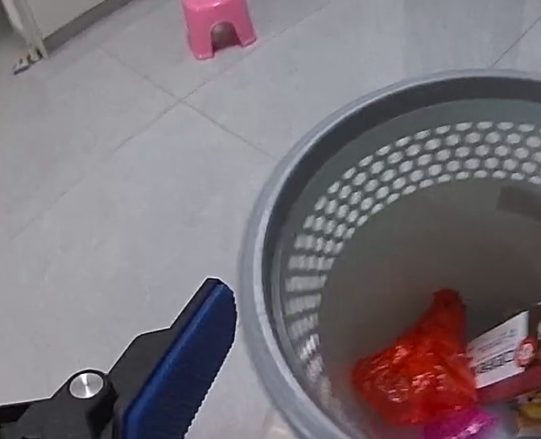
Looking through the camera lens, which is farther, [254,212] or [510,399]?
[510,399]

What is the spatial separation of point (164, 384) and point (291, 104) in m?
1.423

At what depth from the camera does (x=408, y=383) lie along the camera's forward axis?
340 mm

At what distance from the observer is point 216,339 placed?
0.111 meters

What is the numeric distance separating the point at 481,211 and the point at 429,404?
15.9 cm

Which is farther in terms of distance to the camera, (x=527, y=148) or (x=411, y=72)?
(x=411, y=72)

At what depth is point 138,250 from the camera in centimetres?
124.8

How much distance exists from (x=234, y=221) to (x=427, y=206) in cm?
89.7

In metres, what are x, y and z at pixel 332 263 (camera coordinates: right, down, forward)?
(0.042, 0.030, 0.335)

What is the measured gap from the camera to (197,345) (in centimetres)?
10.1

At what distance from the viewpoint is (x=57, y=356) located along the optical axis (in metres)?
1.104

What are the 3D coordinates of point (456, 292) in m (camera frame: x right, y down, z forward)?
(0.168, 0.070, 0.431)

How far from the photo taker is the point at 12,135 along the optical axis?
1718 mm

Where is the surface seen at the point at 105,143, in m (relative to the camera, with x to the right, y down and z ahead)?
(-0.547, -0.224, 1.541)

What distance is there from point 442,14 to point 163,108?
1052 mm

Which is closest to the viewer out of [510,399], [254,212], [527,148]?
[254,212]

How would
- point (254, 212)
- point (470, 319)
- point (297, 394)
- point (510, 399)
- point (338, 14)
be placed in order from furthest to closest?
1. point (338, 14)
2. point (470, 319)
3. point (510, 399)
4. point (254, 212)
5. point (297, 394)

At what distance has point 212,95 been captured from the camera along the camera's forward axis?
157.1 centimetres

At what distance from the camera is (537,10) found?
1.540m

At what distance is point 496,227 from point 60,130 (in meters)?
1.621

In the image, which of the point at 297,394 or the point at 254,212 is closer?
the point at 297,394

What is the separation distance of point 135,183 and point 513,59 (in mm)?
1237

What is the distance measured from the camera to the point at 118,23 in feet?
6.812
